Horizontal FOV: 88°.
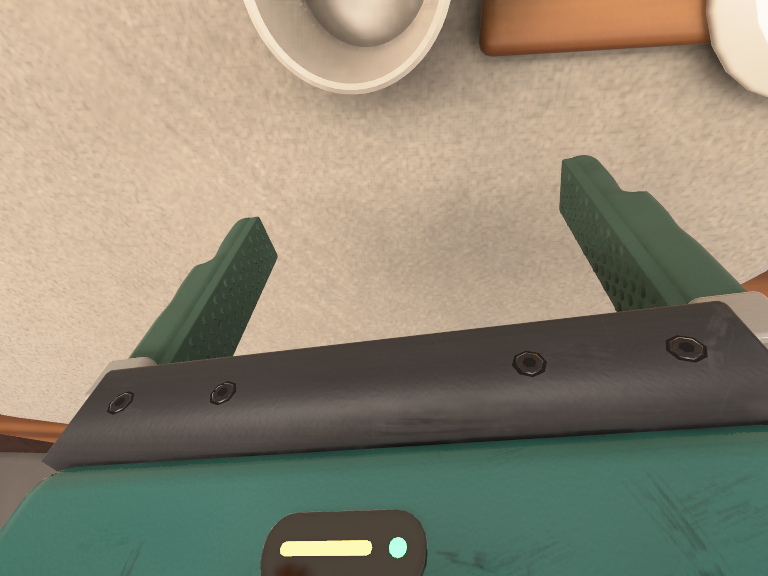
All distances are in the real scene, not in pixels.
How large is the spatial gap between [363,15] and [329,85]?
0.07 metres

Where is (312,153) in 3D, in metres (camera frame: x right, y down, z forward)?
(-0.046, -0.087, 0.257)

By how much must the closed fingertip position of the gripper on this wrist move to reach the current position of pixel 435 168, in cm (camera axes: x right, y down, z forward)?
(2.6, -5.0, 10.9)

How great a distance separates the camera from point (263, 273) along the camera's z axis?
151 millimetres

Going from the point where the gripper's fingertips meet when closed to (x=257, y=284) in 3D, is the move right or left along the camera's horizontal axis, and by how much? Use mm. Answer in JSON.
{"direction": "left", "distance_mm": 54}

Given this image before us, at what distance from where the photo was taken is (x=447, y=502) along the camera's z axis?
46 millimetres

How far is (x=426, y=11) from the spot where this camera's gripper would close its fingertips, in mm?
94

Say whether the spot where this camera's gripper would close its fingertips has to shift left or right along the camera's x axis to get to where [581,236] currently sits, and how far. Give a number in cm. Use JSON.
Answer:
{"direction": "right", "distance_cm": 5.3}

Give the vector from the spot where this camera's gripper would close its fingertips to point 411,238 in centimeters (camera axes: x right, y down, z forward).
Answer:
(1.3, -0.8, 14.5)

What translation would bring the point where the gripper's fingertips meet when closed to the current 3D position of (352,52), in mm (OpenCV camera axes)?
(-24, -90, 50)

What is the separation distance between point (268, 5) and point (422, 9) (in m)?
0.07

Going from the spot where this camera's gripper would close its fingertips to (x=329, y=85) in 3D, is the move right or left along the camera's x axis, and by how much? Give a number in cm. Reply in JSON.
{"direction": "left", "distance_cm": 3.0}

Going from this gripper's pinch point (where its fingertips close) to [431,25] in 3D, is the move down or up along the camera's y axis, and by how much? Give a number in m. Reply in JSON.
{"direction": "up", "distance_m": 0.068}

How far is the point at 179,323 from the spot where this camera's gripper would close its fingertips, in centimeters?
8.5

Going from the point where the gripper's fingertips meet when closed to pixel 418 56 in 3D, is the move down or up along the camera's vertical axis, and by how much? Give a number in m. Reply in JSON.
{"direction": "up", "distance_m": 0.060}

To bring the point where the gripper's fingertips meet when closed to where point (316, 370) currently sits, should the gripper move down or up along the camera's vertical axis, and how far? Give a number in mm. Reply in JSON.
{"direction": "down", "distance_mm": 42}

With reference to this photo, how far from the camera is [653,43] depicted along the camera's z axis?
0.648ft

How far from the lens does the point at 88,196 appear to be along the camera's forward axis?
11.29 inches

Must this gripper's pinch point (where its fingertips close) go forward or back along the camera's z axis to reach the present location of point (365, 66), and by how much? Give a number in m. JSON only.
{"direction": "forward", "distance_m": 0.030}

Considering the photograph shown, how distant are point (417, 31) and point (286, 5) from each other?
0.06 meters
